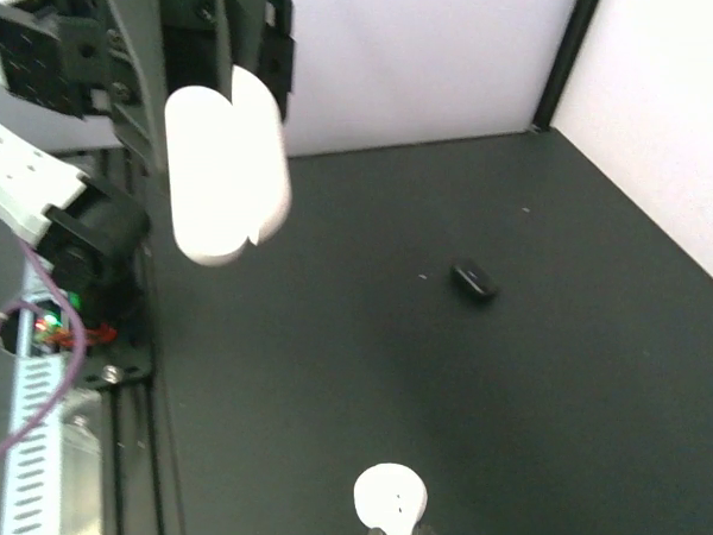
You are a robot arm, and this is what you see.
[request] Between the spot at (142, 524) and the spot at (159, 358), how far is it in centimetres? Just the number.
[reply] 15.9
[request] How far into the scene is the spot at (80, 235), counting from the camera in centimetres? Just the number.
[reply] 44.0
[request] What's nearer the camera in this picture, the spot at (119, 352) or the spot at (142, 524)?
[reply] spot at (142, 524)
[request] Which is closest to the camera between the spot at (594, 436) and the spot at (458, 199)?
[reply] spot at (594, 436)
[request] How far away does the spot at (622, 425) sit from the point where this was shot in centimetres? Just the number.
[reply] 51.7
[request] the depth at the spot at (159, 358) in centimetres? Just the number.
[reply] 52.7
